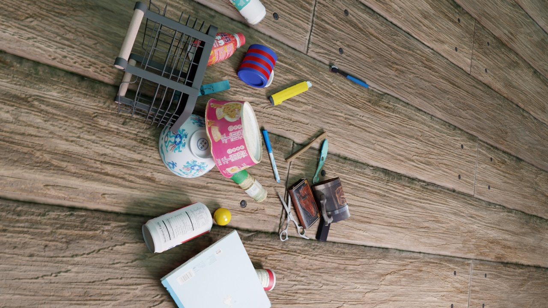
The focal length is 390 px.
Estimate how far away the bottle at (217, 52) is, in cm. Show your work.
Edges: (188, 57), (245, 38)
Actual size ≈ 13.7 cm
Apparent size = √((245 − 188)² + (57 − 38)²) = 60 px
Distance = focal length × actual size ÷ apparent size = 390 × 13.7 ÷ 60 = 89.0 cm
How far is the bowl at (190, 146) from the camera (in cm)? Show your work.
Edges: (191, 114), (205, 173)
Actual size ≈ 13.2 cm
Apparent size = √((205 − 191)² + (173 − 114)²) = 61 px
Distance = focal length × actual size ÷ apparent size = 390 × 13.2 ÷ 61 = 84.4 cm
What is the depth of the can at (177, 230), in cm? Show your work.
Edges: (144, 240), (210, 212)
Actual size ≈ 15.1 cm
Apparent size = √((210 − 144)² + (240 − 212)²) = 72 px
Distance = focal length × actual size ÷ apparent size = 390 × 15.1 ÷ 72 = 81.8 cm
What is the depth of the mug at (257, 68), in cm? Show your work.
Edges: (267, 47), (250, 85)
Actual size ≈ 10.5 cm
Apparent size = √((267 − 250)² + (85 − 47)²) = 42 px
Distance = focal length × actual size ÷ apparent size = 390 × 10.5 ÷ 42 = 97.5 cm
